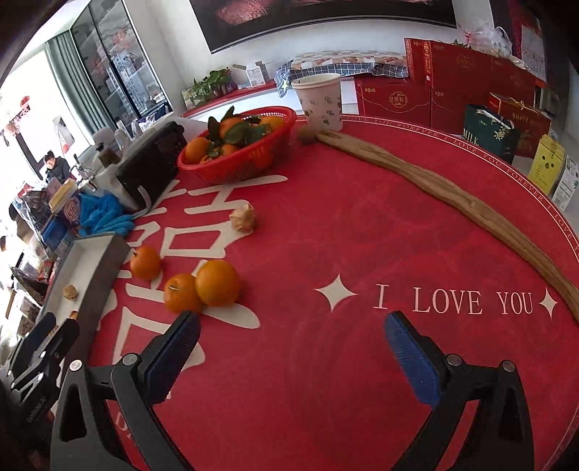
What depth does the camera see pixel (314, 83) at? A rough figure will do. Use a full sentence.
The depth of pixel (314, 83) is 23 centimeters.
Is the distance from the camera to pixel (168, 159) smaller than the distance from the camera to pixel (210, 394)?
no
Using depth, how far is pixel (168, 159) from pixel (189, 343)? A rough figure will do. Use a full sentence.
In the real scene, pixel (168, 159) and pixel (189, 343) are separated by 34 centimeters, point to point.
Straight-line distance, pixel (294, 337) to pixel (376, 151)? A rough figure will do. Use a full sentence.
From pixel (294, 337) to pixel (376, 151) it is 21 centimeters.
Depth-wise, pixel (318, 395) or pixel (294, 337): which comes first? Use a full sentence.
Of pixel (318, 395) and pixel (294, 337), the camera is closer to pixel (318, 395).
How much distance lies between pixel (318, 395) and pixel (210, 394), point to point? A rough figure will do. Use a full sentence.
The distance separating pixel (318, 395) and pixel (210, 394) is roughly 7 centimeters.
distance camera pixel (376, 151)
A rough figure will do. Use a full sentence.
Pixel (376, 151) appears at a camera distance of 23 centimeters.
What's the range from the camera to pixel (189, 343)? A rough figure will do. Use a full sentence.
Measured from the camera, pixel (189, 343) is 10 centimeters away.
